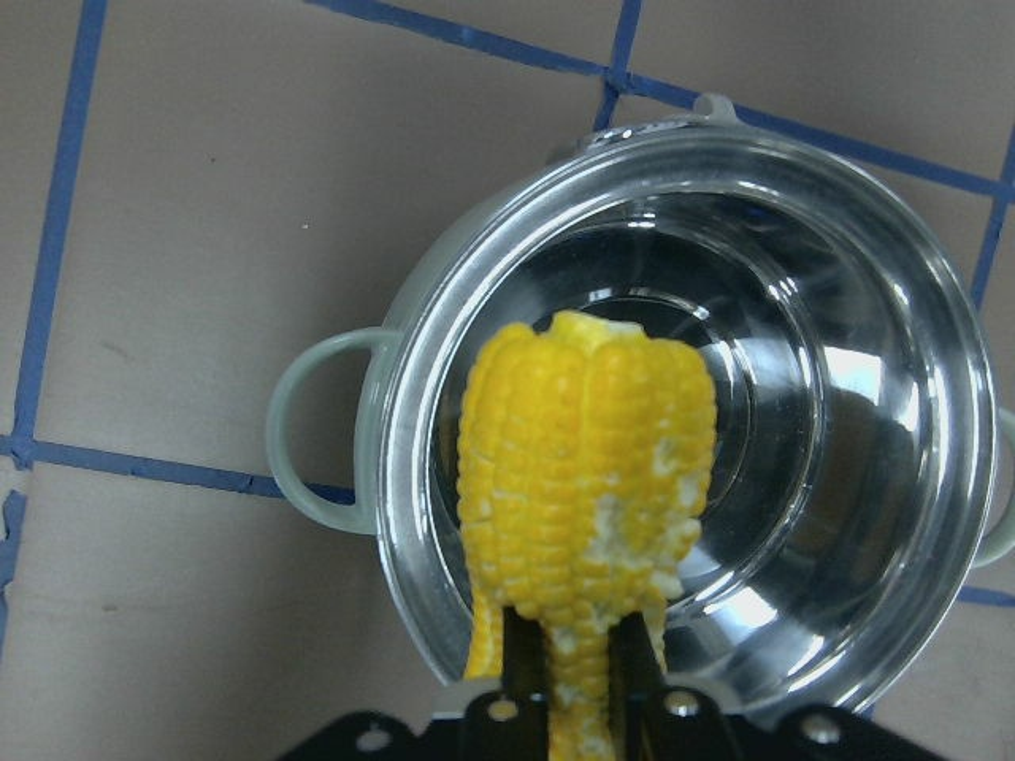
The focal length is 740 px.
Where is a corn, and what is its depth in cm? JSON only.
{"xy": [587, 439], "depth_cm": 12.6}
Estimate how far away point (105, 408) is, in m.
0.355
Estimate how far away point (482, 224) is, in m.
0.248
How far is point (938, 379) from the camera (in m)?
0.291
